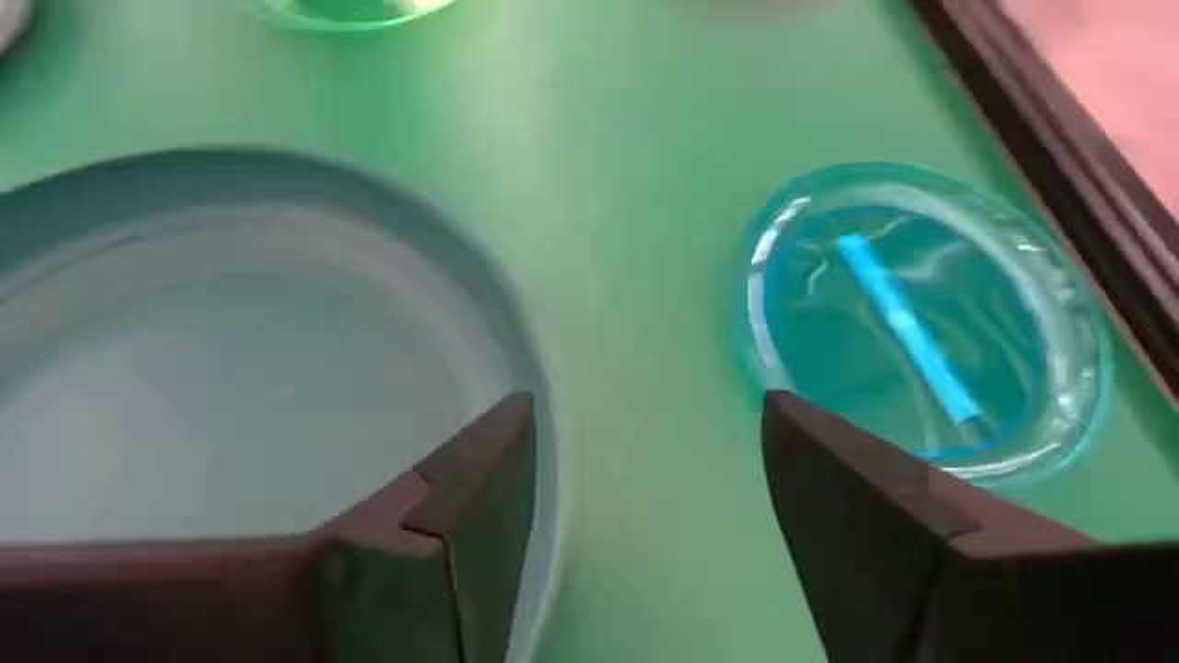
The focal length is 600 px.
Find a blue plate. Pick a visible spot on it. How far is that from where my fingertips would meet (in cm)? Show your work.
Where the fingertips would meet: at (646, 434), depth ≈ 10.9 cm
Blue plate: at (922, 314), depth ≈ 25.4 cm
Ahead = object depth − fingertip depth = 25.4 − 10.9 = 14.5 cm
Right of the fingertips ≈ 13.2 cm
Down from the fingertips ≈ -2.7 cm
Straight-line distance = √(ahead² + right² + down²) = √(14.5² + 13.2² + (-2.7)²) = 19.8 cm
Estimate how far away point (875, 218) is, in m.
0.272
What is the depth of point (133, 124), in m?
0.292
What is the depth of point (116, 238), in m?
0.229
